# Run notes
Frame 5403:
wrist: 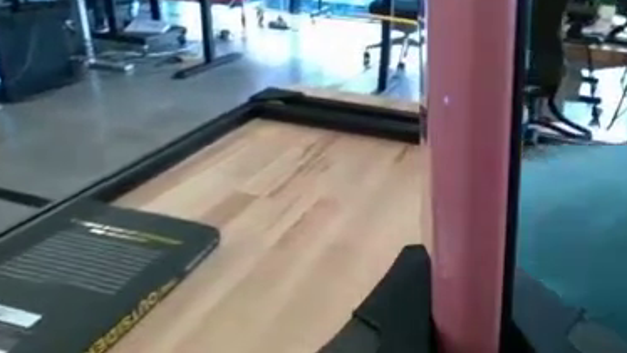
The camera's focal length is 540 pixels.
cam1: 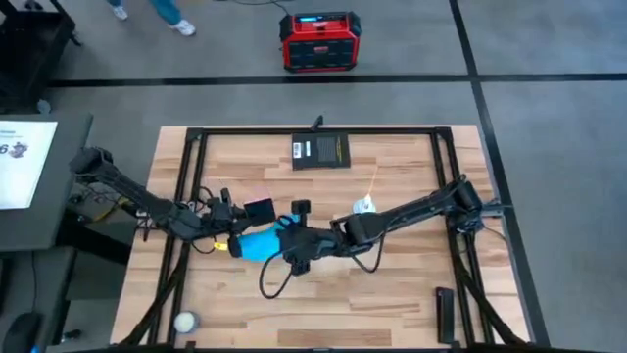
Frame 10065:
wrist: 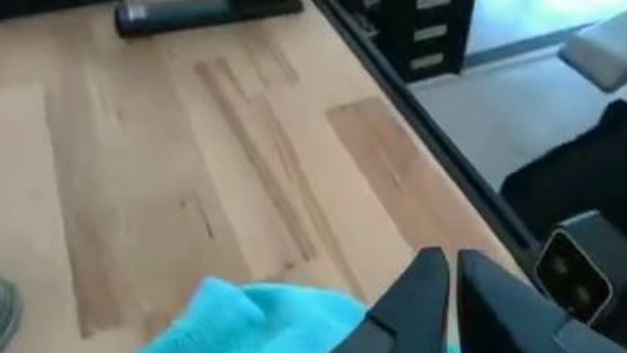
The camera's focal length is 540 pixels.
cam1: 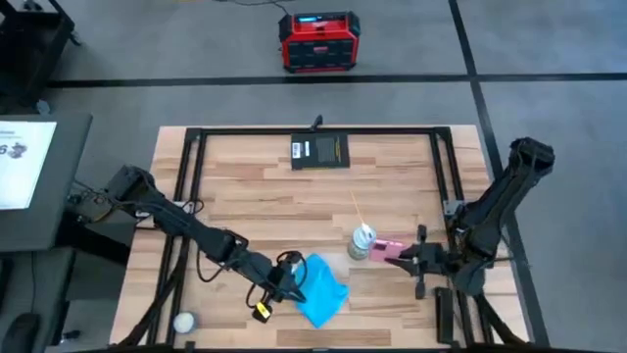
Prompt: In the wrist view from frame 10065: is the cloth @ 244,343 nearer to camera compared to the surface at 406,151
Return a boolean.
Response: true

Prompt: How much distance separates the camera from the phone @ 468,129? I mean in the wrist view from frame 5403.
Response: 0.06 m

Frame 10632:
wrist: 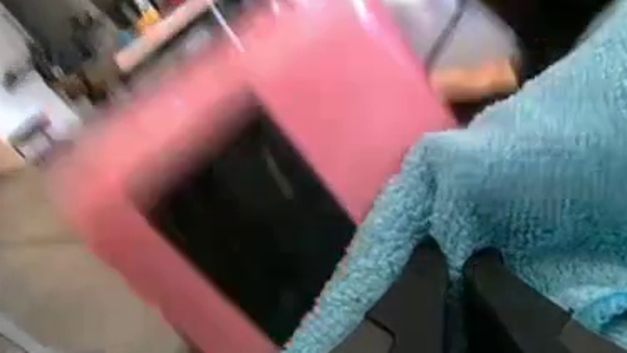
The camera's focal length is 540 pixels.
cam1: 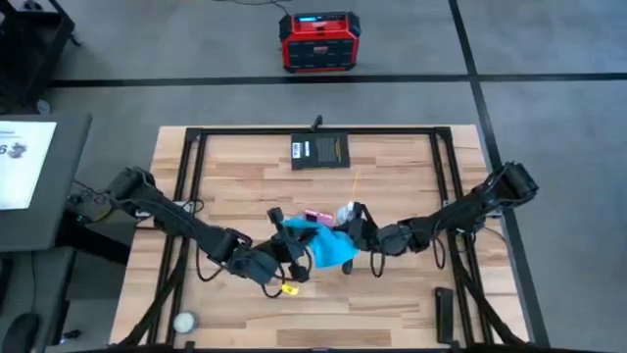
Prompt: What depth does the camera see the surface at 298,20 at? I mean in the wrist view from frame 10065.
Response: 0.48 m

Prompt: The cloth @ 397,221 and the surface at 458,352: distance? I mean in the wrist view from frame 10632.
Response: 0.03 m

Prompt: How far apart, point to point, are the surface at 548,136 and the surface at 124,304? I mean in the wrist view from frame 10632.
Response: 2.73 m

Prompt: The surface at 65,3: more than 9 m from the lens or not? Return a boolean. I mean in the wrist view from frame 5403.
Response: false

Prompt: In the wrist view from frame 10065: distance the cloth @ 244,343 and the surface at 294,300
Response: 0.04 m

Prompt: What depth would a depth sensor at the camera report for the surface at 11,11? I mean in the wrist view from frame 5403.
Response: 3.41 m

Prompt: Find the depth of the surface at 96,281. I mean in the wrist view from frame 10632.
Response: 2.97 m

